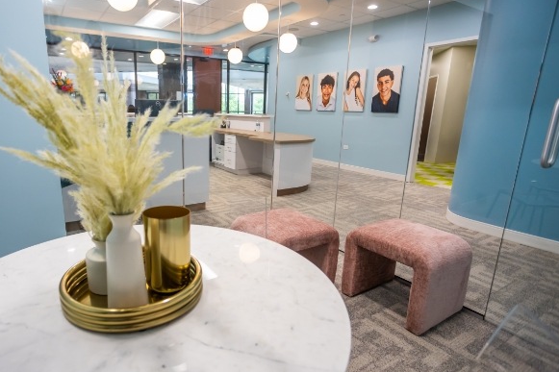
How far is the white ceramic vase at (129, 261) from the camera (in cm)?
73.6
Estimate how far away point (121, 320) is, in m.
0.726
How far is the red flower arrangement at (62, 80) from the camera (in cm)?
268.5
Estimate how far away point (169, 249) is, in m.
0.838
